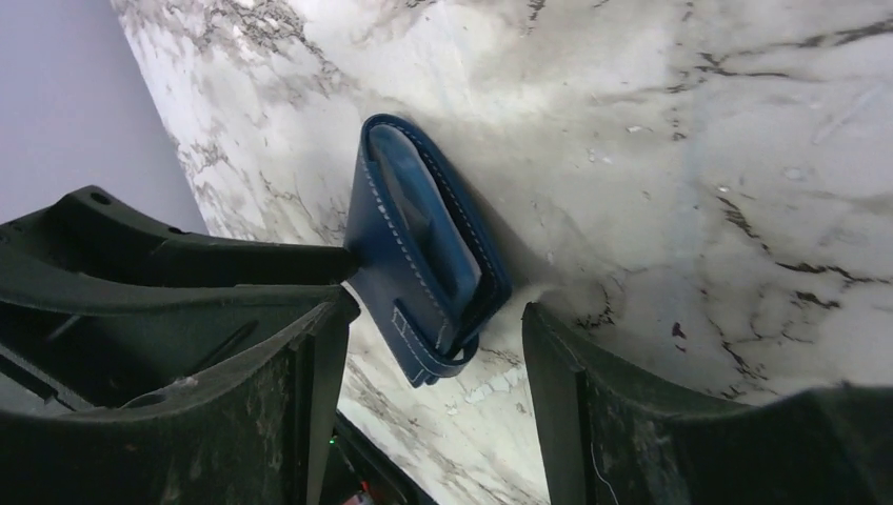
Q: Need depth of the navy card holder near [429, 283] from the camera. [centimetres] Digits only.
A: 15.3
